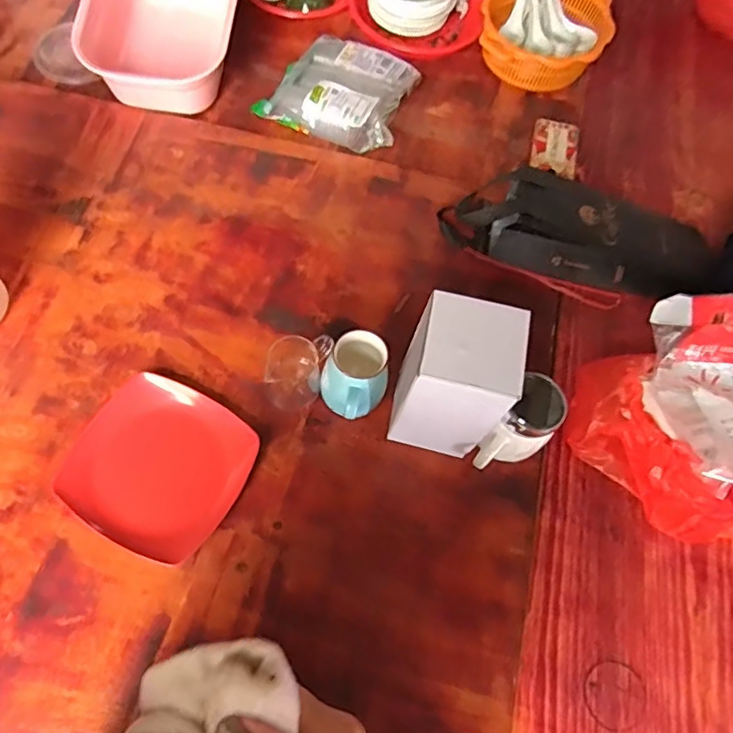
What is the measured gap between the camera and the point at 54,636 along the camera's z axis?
1.974 feet

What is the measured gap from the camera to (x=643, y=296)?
90.7cm

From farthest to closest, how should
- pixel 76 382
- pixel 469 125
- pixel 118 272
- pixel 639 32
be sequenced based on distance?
1. pixel 639 32
2. pixel 469 125
3. pixel 118 272
4. pixel 76 382

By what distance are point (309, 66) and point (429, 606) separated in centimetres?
88.0

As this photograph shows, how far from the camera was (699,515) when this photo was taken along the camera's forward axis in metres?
0.70

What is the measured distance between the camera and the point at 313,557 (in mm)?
669

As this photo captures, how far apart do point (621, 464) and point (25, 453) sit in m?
0.78

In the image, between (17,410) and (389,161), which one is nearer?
(17,410)

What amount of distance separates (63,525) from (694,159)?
1.12 m

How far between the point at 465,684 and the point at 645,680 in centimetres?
21.2

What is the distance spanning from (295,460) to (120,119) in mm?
666

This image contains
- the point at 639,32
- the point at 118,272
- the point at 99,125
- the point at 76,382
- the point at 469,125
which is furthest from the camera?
the point at 639,32

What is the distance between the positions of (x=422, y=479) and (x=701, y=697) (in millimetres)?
400

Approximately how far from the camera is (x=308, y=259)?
870 mm

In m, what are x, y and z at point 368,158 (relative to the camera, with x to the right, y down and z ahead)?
(0.000, -0.340, 0.984)

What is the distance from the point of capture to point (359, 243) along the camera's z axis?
0.90 meters

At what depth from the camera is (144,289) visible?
81.9 centimetres

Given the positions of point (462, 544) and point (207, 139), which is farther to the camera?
point (207, 139)

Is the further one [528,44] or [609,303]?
[528,44]

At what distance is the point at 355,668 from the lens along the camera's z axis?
0.62m

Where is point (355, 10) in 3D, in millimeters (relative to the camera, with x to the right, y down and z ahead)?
(-26, -661, 1134)

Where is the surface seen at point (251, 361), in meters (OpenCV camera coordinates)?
(-0.160, -0.006, 0.785)

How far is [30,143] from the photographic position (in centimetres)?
92.7
